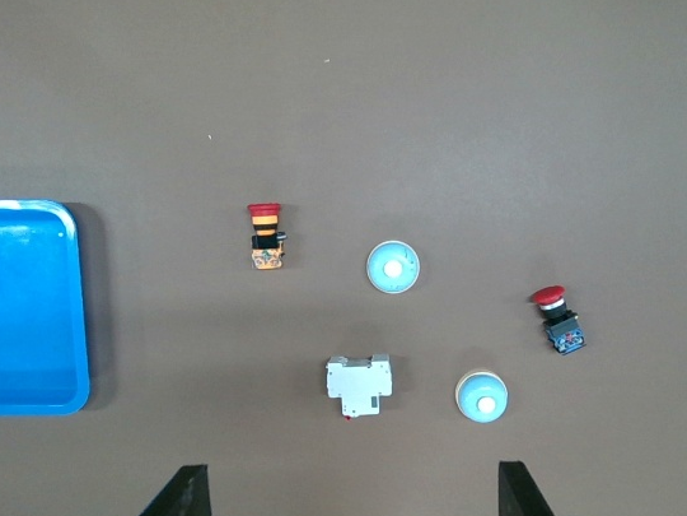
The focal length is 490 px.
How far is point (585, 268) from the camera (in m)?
0.600
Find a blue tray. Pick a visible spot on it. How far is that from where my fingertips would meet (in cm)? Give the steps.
Where the fingertips would meet: pixel (353, 472), depth ≈ 16.4 cm
Blue tray: pixel (31, 329), depth ≈ 62.2 cm
Ahead = object depth - fingertip depth = 62.2 - 16.4 = 45.8 cm
Right of the fingertips ≈ -44.2 cm
Down from the fingertips ≈ -1.3 cm
Distance = √(ahead² + right² + down²) = √(45.8² + (-44.2)² + (-1.3)²) = 63.7 cm
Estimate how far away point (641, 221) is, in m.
0.591
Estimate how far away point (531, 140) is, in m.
0.582
